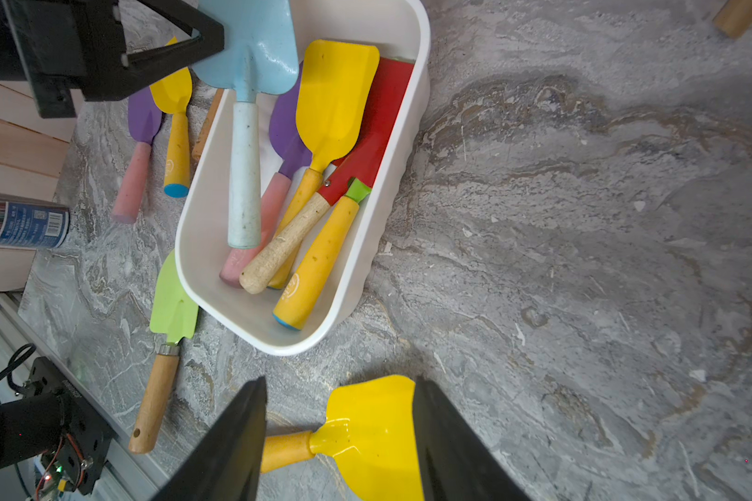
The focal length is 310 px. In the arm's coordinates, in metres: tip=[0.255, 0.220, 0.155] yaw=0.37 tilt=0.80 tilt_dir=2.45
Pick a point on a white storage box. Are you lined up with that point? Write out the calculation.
White storage box: at (376, 14)
Spot straight below the gripper: (435, 338)
Gap right in the picture ≈ -0.020 m
Gap up in the picture ≈ 0.220 m
Picture right, in the arm's axes = (cos(yaw), sin(yaw)) = (cos(0.37), sin(0.37)) = (0.932, 0.362)
Picture up, in the arm's axes = (-sin(yaw), cos(yaw)) = (-0.362, 0.932)
Move = gap right * picture right + gap up * picture up = -0.020 * (0.932, 0.362) + 0.220 * (-0.362, 0.932) = (-0.098, 0.198) m
Target = tip + move = (0.255, 0.220) + (-0.098, 0.198) = (0.157, 0.418) m
Length of the move = sqrt((-0.098)^2 + 0.198^2) = 0.221 m
Lined up (within 0.02 m)? 0.221 >= 0.02, so no
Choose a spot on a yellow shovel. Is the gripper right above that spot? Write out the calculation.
Yellow shovel: at (367, 432)
Spot straight below the gripper: (435, 338)
Gap right in the picture ≈ -0.051 m
Gap up in the picture ≈ -0.064 m
Picture right, in the arm's axes = (cos(yaw), sin(yaw)) = (cos(0.37), sin(0.37)) = (0.932, 0.362)
Picture up, in the arm's axes = (-sin(yaw), cos(yaw)) = (-0.362, 0.932)
Move = gap right * picture right + gap up * picture up = -0.051 * (0.932, 0.362) + (-0.064) * (-0.362, 0.932) = (-0.024, -0.078) m
Target = tip + move = (0.255, 0.220) + (-0.024, -0.078) = (0.231, 0.142) m
Length of the move = sqrt((-0.024)^2 + (-0.078)^2) = 0.082 m
Lined up (within 0.02 m)? 0.082 >= 0.02, so no
